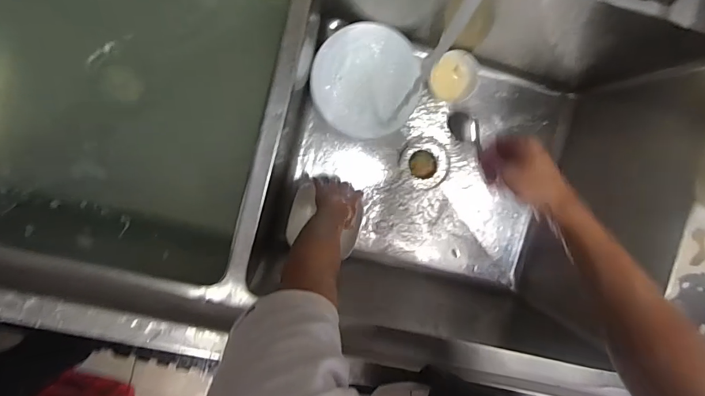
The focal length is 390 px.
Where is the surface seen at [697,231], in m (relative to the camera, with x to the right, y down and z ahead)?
(0.511, 0.050, 0.580)

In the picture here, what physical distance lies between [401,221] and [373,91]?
296mm

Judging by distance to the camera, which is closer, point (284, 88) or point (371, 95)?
point (284, 88)

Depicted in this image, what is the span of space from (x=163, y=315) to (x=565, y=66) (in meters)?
0.989

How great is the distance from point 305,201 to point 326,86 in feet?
0.795

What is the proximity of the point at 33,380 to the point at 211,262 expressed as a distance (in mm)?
798

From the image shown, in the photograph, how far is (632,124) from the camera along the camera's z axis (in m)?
0.771

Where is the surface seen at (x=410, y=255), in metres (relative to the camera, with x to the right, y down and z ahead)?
(0.134, 0.133, 0.907)

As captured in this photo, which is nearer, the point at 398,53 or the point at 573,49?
the point at 398,53

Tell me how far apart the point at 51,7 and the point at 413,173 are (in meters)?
0.763

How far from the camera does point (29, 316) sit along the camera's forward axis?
0.472m

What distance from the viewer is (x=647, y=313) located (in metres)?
0.356

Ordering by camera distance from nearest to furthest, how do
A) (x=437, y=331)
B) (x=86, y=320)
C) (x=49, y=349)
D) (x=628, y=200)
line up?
(x=86, y=320) < (x=628, y=200) < (x=437, y=331) < (x=49, y=349)

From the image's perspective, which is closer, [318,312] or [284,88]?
[318,312]

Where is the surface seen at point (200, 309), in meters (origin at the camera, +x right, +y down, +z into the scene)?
(-0.223, 0.163, 0.573)

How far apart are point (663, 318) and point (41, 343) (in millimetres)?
1385

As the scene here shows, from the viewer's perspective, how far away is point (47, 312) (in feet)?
1.559

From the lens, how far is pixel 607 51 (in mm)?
789

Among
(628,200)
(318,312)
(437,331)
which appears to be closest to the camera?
(318,312)

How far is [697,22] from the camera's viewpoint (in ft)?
1.780

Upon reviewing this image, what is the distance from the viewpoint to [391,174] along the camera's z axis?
2.957 feet

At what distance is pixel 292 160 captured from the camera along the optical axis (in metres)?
0.850

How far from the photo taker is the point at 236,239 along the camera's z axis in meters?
0.516
